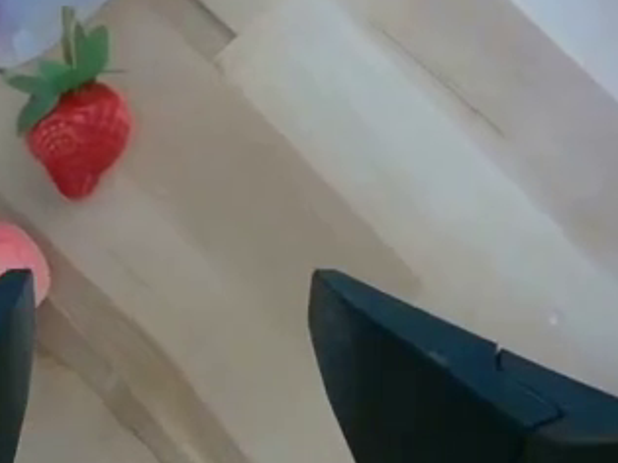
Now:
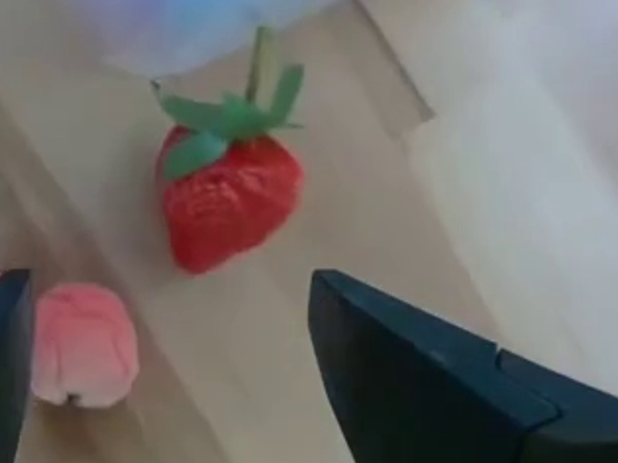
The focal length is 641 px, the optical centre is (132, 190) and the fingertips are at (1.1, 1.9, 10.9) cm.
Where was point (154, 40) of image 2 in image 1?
out of view
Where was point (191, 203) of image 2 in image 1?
[44, 144]
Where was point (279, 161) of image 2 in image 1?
[102, 99]
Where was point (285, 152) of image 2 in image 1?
[110, 91]
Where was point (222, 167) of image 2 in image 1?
[57, 113]
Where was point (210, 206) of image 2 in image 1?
[57, 143]
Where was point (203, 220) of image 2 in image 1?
[56, 154]
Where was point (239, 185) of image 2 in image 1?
[72, 122]
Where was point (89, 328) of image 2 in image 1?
out of view
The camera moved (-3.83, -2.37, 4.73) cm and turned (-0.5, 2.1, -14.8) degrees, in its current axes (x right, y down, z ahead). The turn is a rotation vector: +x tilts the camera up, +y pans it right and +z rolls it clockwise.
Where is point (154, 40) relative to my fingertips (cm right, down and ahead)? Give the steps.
Same point in image 1: out of view, so can't triangulate
Depth by eye ~ 14.0 cm
Right of the camera = (x - centre x) * depth / focal length = (154 - 132) * 14.0 / 641 = 0.5 cm
Down from the camera = (y - centre y) * depth / focal length = (40 - 190) * 14.0 / 641 = -3.3 cm
Offset = (right, down, depth) - fingertips = (0.5, -3.3, 14.0) - (1.1, 1.9, 10.9) = (-0.6, -5.2, 3.1) cm
Between the fingers? no
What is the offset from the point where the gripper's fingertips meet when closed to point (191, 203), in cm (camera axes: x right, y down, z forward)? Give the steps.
Same point in image 1: (44, 144)
Lens distortion: small
With the camera's turn undone = (44, 144) rotated by (0.5, -2.1, 14.8) degrees = (36, 114)
Shift in x = 36 - 191 = -155 px
Pixels from centre = 36 - 132 = -96 px
Depth = (focal length * move right - pixels from centre * move ahead) / shift = (641 * (-3.83) - (-96) * 4.73) / (-155) = (-2455.03 - (-454.08)) / (-155) = -2000.95 / (-155) = 12.9 cm
Right of the camera = (x - centre x) * depth / focal length = (191 - 132) * 12.9 / 641 = 1.2 cm
Down from the camera = (y - centre y) * depth / focal length = (203 - 190) * 12.9 / 641 = 0.3 cm
Offset = (right, down, depth) - fingertips = (1.2, 0.3, 12.9) - (1.1, 1.9, 10.9) = (0.1, -1.6, 2.0) cm
Between the fingers? no
